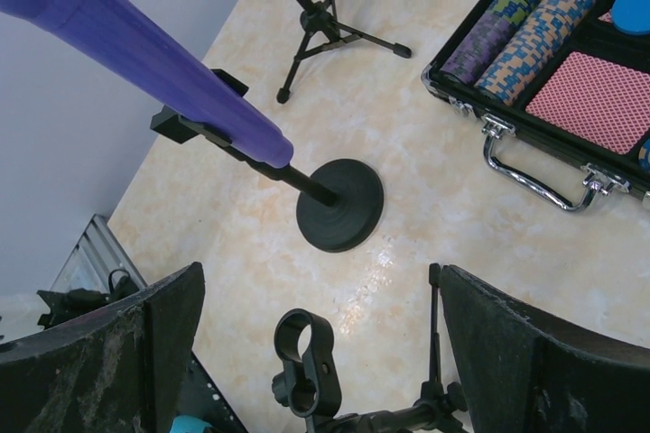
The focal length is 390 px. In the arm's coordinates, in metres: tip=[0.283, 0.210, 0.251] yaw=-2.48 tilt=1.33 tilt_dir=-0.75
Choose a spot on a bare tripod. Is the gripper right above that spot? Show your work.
Bare tripod: at (317, 20)
Where the gripper would land: (472, 337)
Error right in the picture ≈ -0.115 m
Error up in the picture ≈ 0.373 m
Picture right, in the arm's axes = (cos(yaw), sin(yaw)) = (cos(-2.48), sin(-2.48)) = (-0.789, -0.614)
Picture up, in the arm's axes = (-sin(yaw), cos(yaw)) = (0.614, -0.789)
Move = error right × picture right + error up × picture up = -0.115 × (-0.789, -0.614) + 0.373 × (0.614, -0.789) = (0.320, -0.224) m
Target = tip + move = (0.283, 0.210) + (0.320, -0.224) = (0.603, -0.014) m
Length of the move = √(0.320² + (-0.224)²) = 0.391 m
Lined up (within 0.02 m)? 0.391 ≥ 0.02, so no
